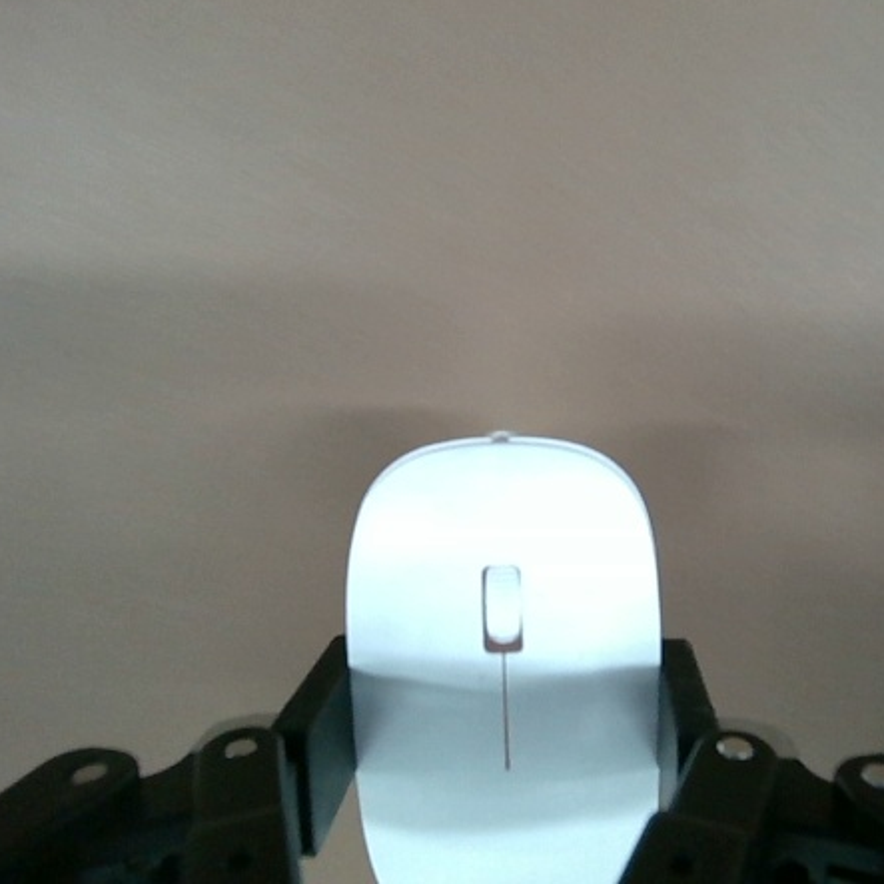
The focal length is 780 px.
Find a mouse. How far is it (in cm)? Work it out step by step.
Pixel: (501, 589)
Edges: (350, 658), (659, 658)
Size in pixels = 659 − 350 = 309 px
Actual size ≈ 5.6 cm
Depth = focal length × actual size / size in pixels = 780 × 5.6 / 309 = 14.1 cm
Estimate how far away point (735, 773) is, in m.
0.109
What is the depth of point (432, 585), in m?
0.139
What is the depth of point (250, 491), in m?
0.205
